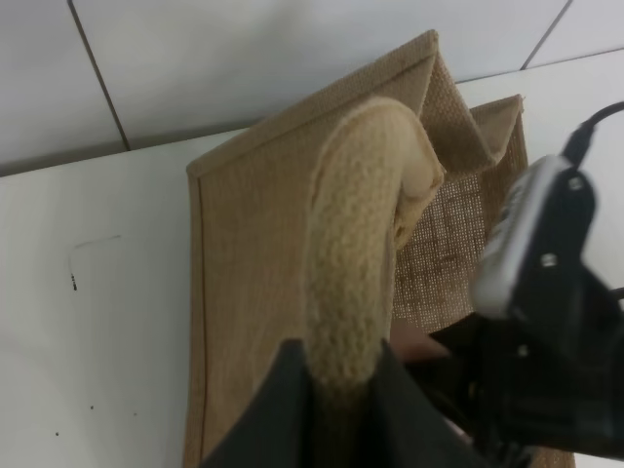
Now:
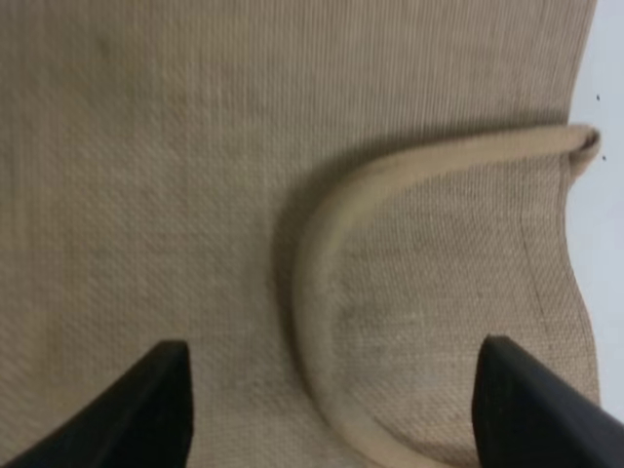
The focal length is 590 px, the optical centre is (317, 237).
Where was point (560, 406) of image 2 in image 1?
on the gripper
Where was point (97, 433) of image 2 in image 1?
on the gripper
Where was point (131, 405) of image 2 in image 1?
on the gripper
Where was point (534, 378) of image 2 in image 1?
on the gripper
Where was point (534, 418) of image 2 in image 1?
on the gripper
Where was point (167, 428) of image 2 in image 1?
on the gripper
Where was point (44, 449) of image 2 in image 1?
on the gripper
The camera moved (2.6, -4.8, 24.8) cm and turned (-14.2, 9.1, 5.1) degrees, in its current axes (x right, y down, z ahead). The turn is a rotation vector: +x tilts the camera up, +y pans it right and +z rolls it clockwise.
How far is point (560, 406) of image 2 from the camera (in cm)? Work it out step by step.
Match in image 1: it moves with the camera, so can't triangulate
Depth ~ 9.3 cm
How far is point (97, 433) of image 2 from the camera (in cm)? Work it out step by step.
Match in image 1: it moves with the camera, so can't triangulate
Depth ~ 8.7 cm
